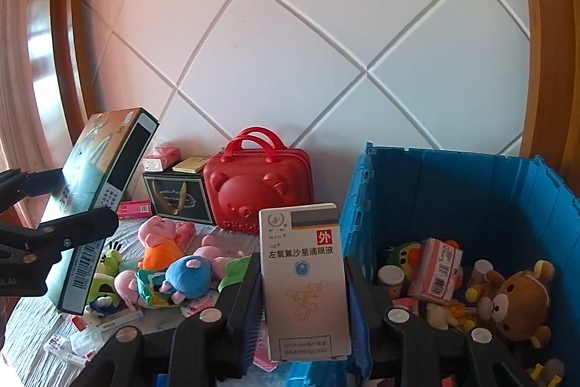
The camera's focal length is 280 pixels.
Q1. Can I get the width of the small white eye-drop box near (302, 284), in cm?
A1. 3.1 cm, roughly.

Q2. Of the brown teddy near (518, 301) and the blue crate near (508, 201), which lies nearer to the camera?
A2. The brown teddy.

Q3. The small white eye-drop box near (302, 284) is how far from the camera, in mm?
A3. It's roughly 101 mm from the lens.

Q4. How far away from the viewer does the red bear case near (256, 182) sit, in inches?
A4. It's about 28.2 in away.

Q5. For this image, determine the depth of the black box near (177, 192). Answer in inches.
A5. Around 34.2 in.

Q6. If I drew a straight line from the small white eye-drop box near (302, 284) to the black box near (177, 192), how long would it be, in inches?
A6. roughly 34.2 in

